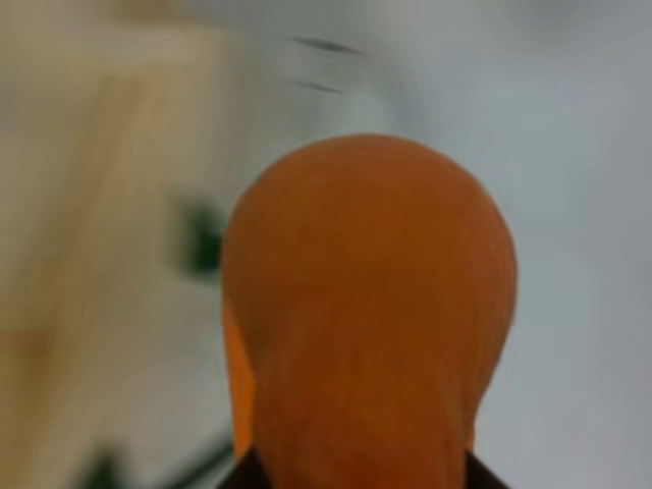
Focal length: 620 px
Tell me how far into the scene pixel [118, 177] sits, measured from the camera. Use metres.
0.447 m
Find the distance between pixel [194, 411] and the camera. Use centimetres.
42.3 cm
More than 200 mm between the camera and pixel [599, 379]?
yes
